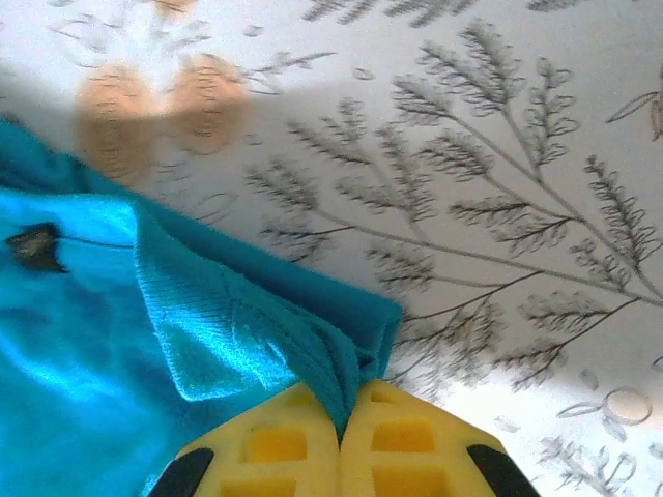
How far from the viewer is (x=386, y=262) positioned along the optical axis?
0.361 feet

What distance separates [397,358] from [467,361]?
0.063ft

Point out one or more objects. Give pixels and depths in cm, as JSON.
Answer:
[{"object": "plain bright blue cloth t-shirt", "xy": [93, 311], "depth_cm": 14.5}]

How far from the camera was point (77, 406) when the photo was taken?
15.0cm

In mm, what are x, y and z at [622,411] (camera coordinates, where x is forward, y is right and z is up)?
(94, 67, -38)

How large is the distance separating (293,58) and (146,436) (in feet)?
0.45

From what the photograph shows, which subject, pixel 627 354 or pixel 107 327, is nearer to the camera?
pixel 627 354

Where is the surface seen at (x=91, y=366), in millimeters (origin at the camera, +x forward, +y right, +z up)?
(142, -86, -42)

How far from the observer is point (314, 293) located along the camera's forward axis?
116 mm

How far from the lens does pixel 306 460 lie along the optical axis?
0.06 meters

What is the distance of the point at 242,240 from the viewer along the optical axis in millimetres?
128

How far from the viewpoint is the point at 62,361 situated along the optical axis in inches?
5.67

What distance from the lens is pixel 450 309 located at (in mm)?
106

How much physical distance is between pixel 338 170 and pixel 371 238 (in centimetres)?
2.1

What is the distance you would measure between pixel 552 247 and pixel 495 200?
0.056 ft

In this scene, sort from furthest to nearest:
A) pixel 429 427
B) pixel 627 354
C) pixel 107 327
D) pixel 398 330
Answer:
1. pixel 107 327
2. pixel 398 330
3. pixel 627 354
4. pixel 429 427

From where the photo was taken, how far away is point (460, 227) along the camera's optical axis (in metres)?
0.10
